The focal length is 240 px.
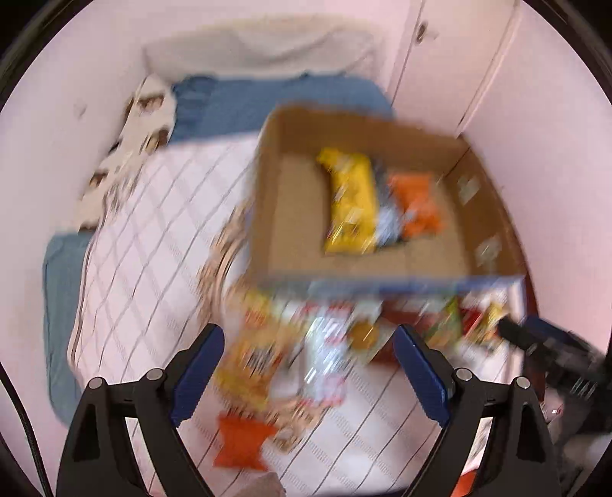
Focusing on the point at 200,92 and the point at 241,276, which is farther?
the point at 200,92

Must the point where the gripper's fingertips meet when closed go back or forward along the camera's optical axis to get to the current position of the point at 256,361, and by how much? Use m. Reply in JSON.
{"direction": "forward", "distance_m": 0.137}

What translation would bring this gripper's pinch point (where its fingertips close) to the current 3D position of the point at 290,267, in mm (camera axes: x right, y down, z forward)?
(-26, -28, 167)

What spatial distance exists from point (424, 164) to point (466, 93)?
1846 millimetres

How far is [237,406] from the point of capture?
0.246 metres

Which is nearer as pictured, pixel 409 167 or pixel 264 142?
pixel 264 142

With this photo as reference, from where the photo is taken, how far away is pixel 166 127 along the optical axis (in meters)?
0.906

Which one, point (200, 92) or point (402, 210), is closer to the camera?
point (402, 210)

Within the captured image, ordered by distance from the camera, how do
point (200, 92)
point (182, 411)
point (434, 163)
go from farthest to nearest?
point (200, 92)
point (434, 163)
point (182, 411)

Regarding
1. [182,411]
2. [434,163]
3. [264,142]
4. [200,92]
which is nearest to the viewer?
[182,411]

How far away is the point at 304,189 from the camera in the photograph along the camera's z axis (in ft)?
1.114

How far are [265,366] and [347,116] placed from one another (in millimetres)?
357

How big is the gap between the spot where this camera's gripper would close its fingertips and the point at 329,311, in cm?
16.8

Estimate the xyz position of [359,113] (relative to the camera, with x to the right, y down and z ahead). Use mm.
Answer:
(69, -212, 287)

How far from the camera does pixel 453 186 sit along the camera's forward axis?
14.08 inches

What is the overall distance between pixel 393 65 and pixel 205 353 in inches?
73.29

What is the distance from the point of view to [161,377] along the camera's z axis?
65mm

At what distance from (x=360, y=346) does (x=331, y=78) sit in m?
1.549

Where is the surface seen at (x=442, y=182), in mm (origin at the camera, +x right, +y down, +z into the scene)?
(244, -146, 375)

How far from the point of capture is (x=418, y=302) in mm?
300

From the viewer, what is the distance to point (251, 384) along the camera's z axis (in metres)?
0.258

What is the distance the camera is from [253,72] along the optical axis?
111.3cm

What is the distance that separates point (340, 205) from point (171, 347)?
293 millimetres

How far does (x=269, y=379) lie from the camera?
10.36 inches

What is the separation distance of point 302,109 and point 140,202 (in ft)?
1.029

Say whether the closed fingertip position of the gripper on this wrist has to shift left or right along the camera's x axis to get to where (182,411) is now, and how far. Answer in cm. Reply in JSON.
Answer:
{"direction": "left", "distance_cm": 4.4}

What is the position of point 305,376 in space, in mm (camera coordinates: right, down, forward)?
(-7, 143, 270)
